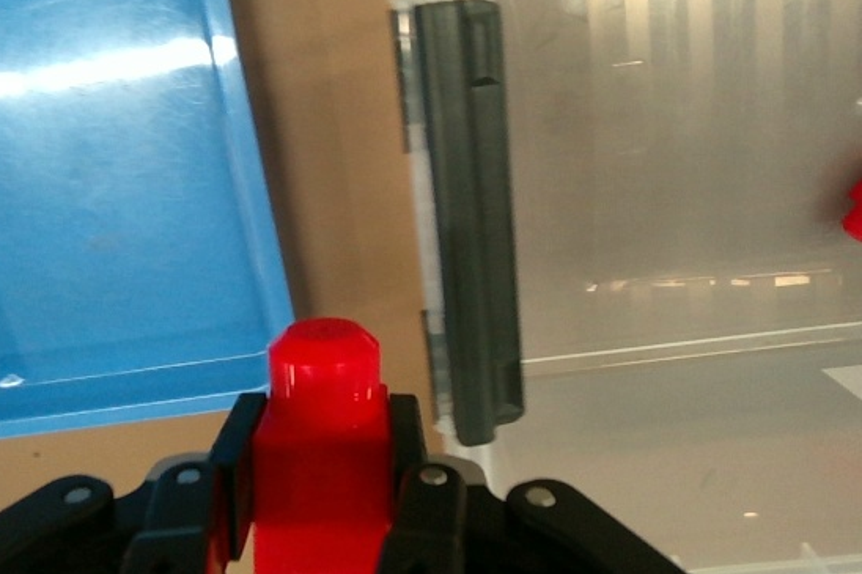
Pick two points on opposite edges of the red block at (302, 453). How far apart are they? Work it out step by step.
Physical size ≈ 3.1 cm
Opposite edges: (254, 453), (390, 453)
Apparent size = 390 − 254 = 136 px
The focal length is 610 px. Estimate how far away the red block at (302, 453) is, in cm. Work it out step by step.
Depth = focal length × physical size / apparent size = 610 × 3.1 / 136 = 13.9 cm
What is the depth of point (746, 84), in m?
0.381
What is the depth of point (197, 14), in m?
0.374
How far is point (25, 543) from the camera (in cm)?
9.5
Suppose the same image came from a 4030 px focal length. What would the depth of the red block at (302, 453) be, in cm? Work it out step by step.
Depth = focal length × physical size / apparent size = 4030 × 3.1 / 136 = 91.9 cm
